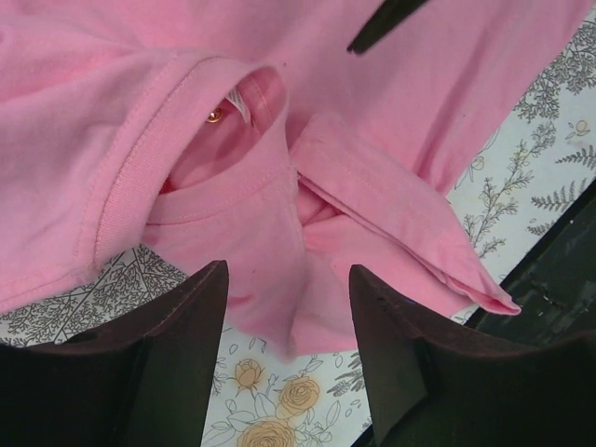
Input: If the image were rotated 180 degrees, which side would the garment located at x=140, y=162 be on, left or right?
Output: right
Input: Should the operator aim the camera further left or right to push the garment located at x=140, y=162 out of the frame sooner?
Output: right
